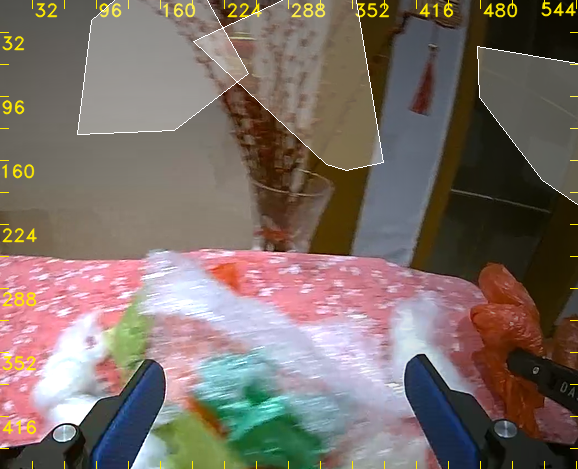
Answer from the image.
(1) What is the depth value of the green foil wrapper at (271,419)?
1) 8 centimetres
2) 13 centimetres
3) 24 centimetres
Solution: 2
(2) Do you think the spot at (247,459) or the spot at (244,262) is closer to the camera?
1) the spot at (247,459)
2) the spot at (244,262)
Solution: 1
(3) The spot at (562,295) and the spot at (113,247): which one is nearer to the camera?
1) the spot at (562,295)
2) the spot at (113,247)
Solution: 2
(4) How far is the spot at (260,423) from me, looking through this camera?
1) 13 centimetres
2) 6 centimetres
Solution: 1
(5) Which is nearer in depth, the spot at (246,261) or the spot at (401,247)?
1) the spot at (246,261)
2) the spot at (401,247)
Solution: 1
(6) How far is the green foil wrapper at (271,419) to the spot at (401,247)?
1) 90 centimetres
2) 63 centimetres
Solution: 1
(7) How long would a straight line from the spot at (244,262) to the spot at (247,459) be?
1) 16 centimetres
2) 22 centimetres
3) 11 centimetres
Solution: 2
